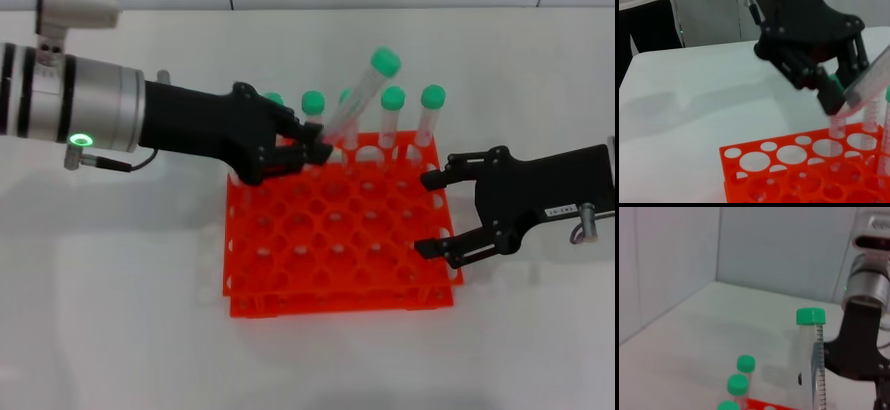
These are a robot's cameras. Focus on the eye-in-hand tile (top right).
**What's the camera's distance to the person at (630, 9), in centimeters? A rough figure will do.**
Close to 111 cm.

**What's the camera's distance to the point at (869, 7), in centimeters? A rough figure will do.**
Close to 107 cm.

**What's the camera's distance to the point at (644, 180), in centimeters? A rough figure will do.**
Close to 40 cm.

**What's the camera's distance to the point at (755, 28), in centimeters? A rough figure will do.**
Close to 181 cm.

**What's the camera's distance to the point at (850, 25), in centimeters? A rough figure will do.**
Close to 28 cm.

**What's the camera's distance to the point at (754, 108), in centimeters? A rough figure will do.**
Close to 53 cm.

